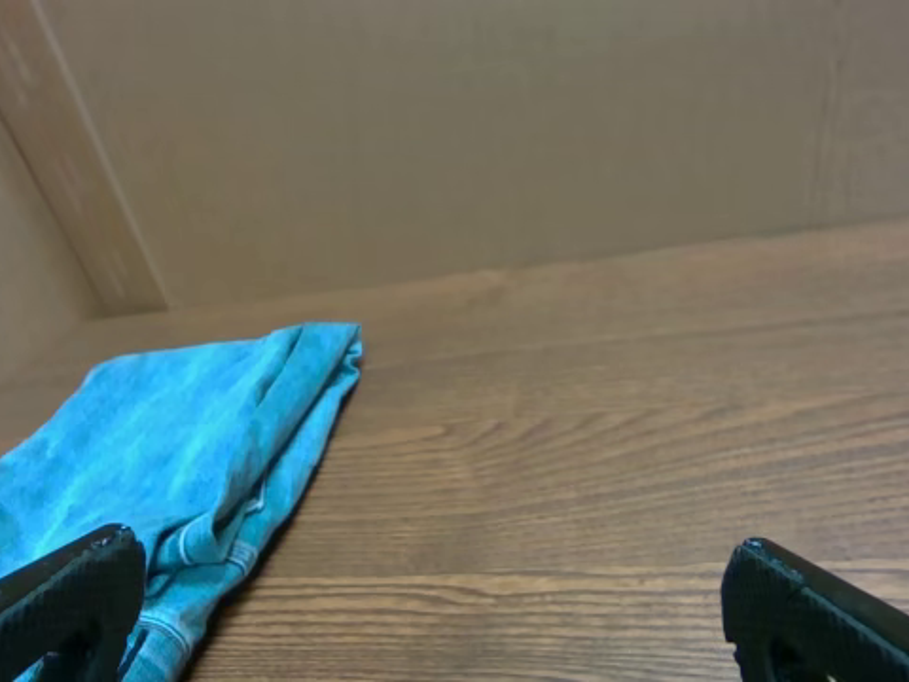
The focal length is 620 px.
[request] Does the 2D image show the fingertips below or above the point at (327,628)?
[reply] Above
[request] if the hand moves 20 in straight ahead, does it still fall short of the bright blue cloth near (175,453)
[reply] No
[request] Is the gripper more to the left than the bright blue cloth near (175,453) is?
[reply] No
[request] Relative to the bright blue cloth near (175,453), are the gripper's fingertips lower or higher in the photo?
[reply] Lower
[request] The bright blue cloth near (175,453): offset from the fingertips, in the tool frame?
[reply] Left by 6.4 in, down by 6.1 in, forward by 9.3 in
